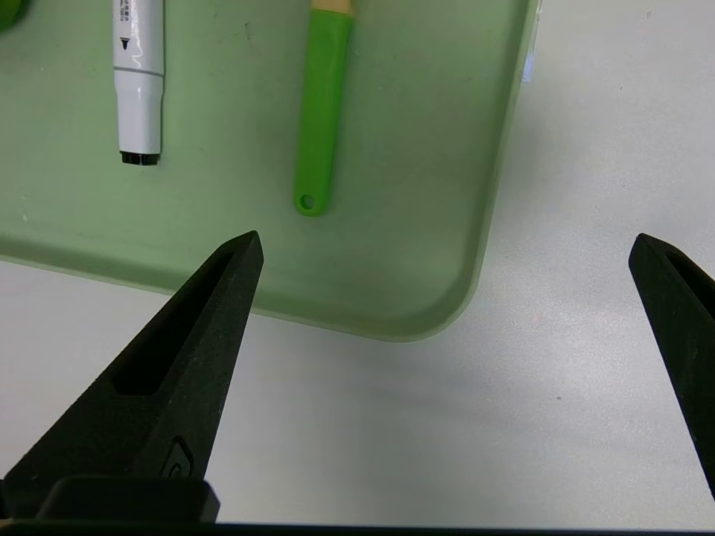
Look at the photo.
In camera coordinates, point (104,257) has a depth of 0.238 m.
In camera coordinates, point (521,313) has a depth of 0.203 m.
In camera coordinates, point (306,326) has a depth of 0.226 m.
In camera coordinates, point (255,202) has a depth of 0.215 m.
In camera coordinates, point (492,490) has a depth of 0.227 m.
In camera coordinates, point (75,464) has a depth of 0.067 m.
